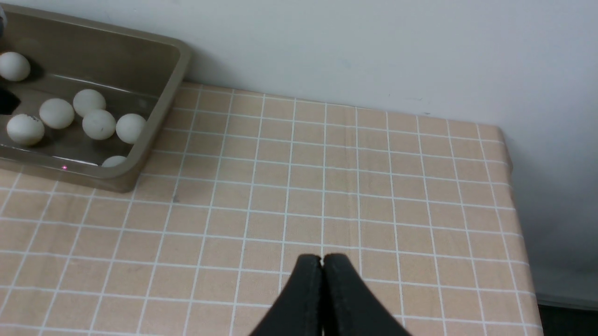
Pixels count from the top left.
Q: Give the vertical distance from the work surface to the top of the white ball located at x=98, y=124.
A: About 3.9 cm
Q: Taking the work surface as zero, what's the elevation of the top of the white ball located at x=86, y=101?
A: About 4.1 cm
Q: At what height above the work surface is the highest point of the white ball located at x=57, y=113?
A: About 4.0 cm
